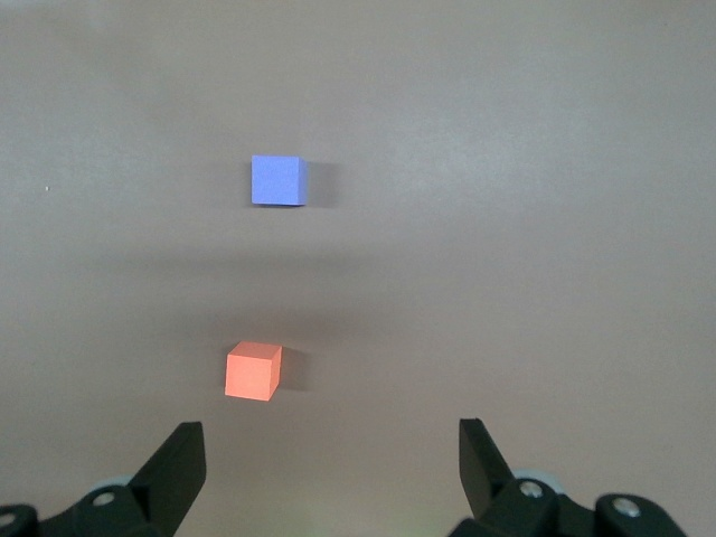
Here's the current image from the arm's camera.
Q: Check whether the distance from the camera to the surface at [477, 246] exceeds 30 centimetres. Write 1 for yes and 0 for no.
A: 1
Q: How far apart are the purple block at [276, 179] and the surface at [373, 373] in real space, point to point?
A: The actual distance between the purple block at [276, 179] and the surface at [373, 373] is close to 31.0 centimetres.
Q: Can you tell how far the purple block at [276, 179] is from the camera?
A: The z-distance from the camera to the purple block at [276, 179] is 54.3 centimetres.
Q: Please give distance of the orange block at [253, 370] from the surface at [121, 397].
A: The distance from the orange block at [253, 370] to the surface at [121, 397] is 25.3 centimetres.
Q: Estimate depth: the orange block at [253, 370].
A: The camera sees the orange block at [253, 370] at a depth of 58.8 centimetres.
